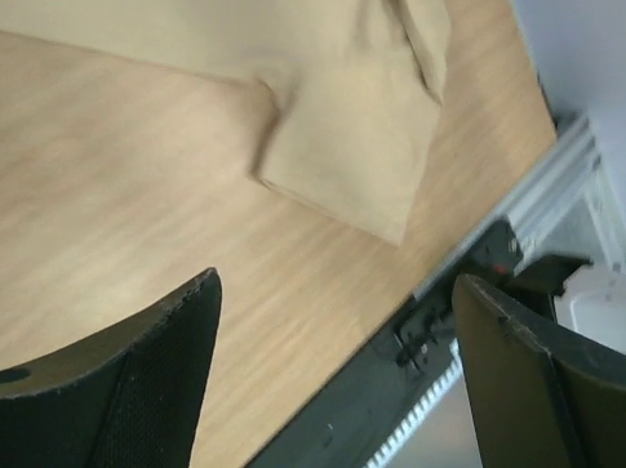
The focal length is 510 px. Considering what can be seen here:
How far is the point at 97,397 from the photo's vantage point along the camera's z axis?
0.076m

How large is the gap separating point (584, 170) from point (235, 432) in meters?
0.550

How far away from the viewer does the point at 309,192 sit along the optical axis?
1.505 ft

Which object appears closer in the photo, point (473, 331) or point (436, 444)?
point (473, 331)

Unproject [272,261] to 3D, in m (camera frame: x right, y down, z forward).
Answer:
(-0.034, 0.023, 0.449)

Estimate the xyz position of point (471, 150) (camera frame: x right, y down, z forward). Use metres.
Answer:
(0.179, -0.095, 0.556)

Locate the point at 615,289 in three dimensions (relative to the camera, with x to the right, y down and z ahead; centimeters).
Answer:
(24.6, 4.6, 39.5)

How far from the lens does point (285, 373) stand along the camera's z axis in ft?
1.540

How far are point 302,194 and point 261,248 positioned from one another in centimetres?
6.1

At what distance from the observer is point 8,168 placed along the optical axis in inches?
13.59

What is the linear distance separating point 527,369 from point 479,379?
0.033m

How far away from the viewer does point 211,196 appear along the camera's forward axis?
415mm

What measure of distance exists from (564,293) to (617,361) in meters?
0.373

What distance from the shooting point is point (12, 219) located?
350mm

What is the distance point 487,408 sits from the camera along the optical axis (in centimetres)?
11.3

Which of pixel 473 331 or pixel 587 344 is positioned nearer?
pixel 587 344

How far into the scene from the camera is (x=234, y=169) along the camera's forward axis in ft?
1.387

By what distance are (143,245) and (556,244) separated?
0.518m

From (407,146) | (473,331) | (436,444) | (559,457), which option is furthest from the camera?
(436,444)

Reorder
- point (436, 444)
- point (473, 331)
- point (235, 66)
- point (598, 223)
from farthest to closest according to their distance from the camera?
point (598, 223)
point (436, 444)
point (235, 66)
point (473, 331)

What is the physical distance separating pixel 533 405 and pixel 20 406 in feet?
0.248

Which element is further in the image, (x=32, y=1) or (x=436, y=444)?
(x=436, y=444)

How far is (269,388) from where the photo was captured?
463mm
